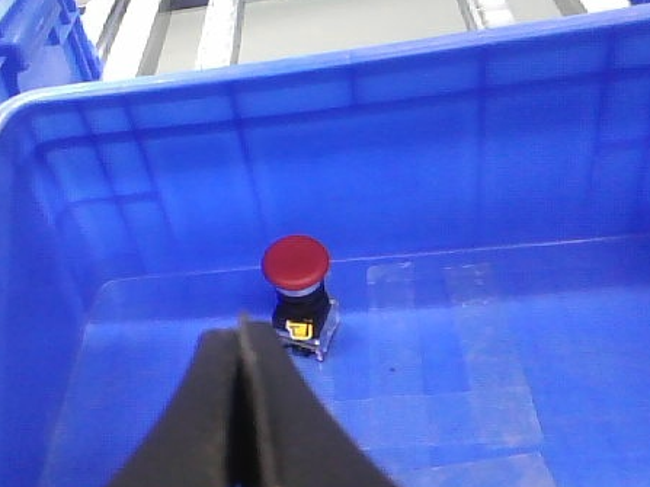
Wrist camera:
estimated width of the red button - 4 centimeters
